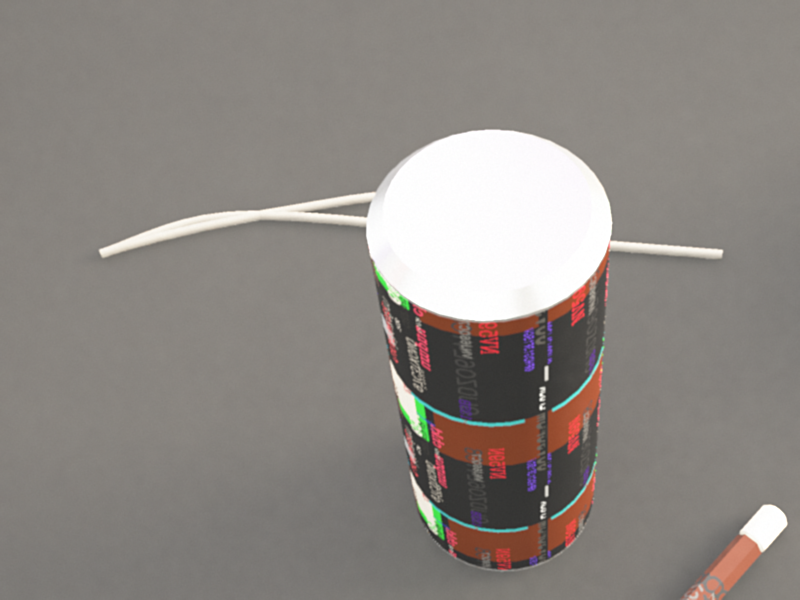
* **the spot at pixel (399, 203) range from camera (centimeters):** 27.5
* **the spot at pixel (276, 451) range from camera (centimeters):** 39.7
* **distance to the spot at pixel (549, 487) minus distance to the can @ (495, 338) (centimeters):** 6.0
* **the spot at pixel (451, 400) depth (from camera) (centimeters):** 29.0
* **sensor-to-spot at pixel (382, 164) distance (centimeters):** 46.3
